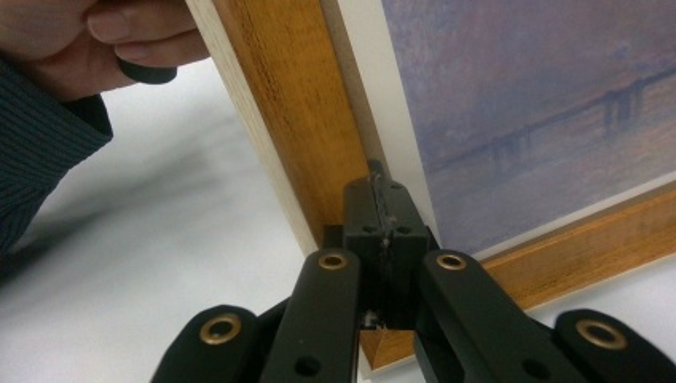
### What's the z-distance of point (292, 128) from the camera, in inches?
Roughly 3.9 in

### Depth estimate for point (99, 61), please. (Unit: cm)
Roughly 17.4 cm

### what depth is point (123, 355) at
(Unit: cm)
Roughly 17.1 cm

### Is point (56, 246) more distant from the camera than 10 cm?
Yep

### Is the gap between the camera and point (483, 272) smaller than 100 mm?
Yep

